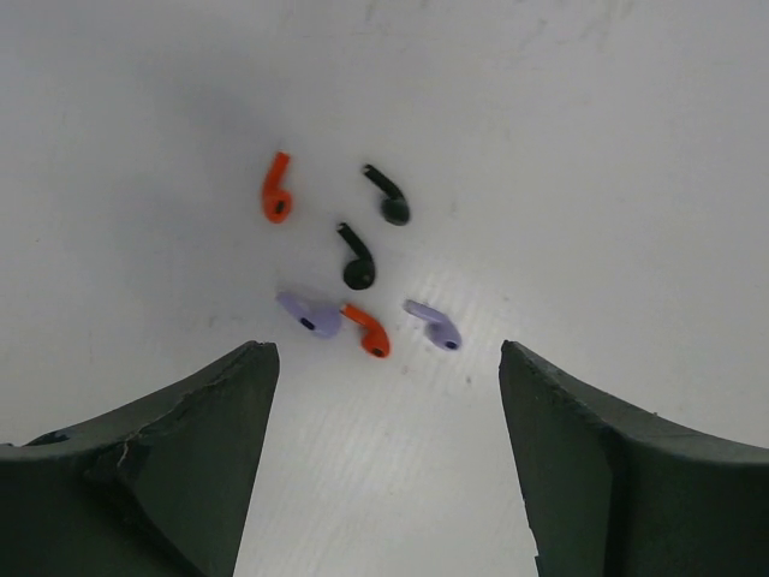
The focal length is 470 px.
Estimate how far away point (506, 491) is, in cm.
26.4
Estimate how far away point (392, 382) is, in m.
0.241
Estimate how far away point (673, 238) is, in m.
0.256
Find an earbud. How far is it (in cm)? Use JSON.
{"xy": [441, 331], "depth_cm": 23.5}
